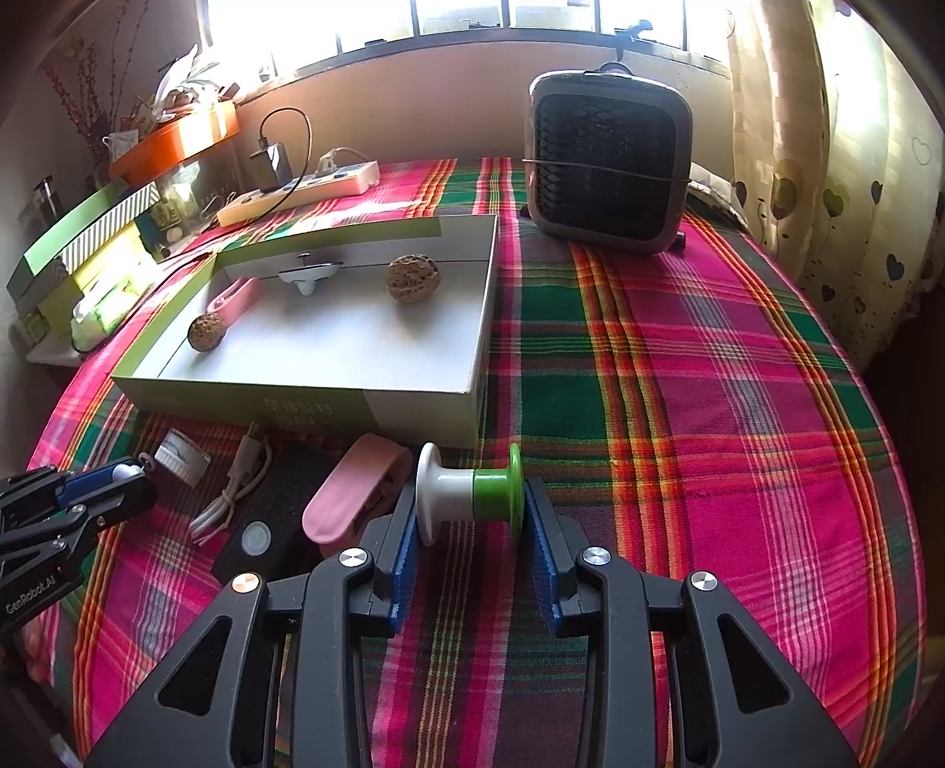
Moving straight at a fixed speed, which of the pink clip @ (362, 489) or the power strip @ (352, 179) would take the camera more seconds to touch?

the power strip

If the two objects were actually the same size, which would look bigger in the image, the pink clip or the power strip?

the pink clip

If the photo were read like a map with north at the top, which of the power strip or the pink clip would be further north?

the power strip

